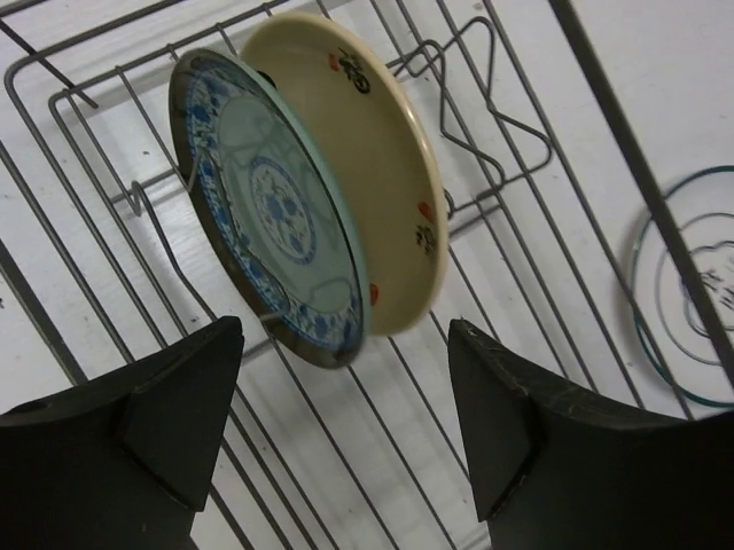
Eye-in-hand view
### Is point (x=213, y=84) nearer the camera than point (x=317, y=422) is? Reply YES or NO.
YES

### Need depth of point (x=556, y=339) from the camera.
0.322 m

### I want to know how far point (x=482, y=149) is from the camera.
0.312 m

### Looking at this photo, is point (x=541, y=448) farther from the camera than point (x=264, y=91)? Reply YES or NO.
NO

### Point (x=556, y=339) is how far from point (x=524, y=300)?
0.038 m

